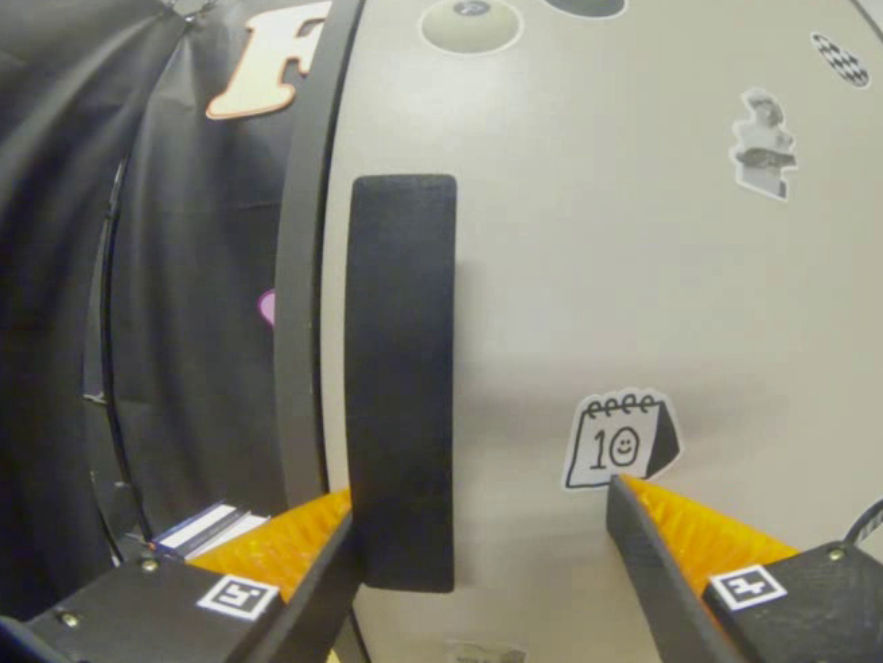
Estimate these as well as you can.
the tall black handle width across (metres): 0.03
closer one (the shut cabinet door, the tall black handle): tall black handle
